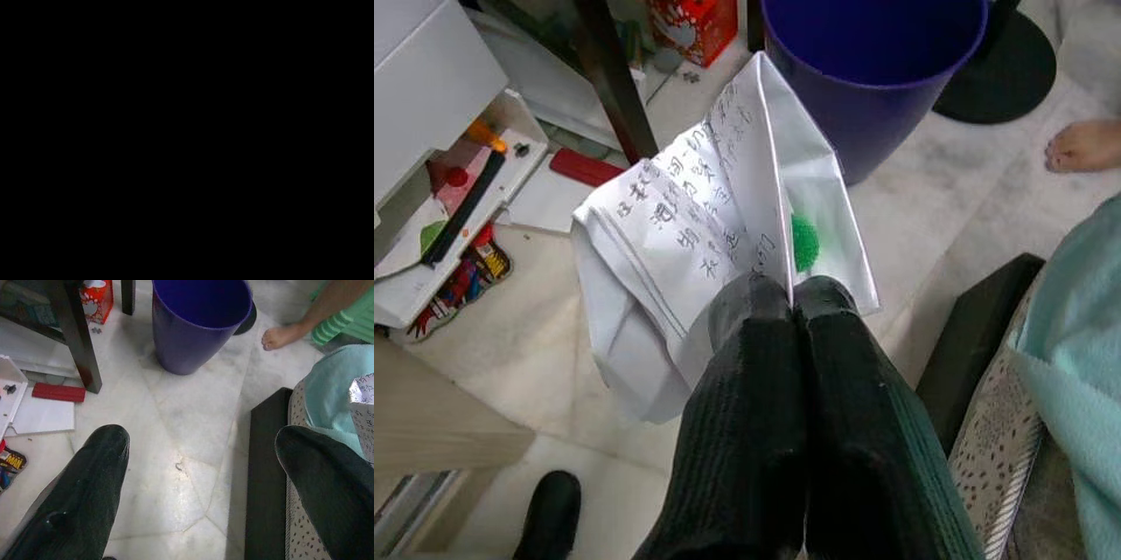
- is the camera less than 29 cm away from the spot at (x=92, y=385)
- No.
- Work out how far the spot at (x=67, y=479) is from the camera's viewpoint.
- 6 cm.
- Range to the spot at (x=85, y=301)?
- 76 cm.
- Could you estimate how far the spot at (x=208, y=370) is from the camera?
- 90 cm.
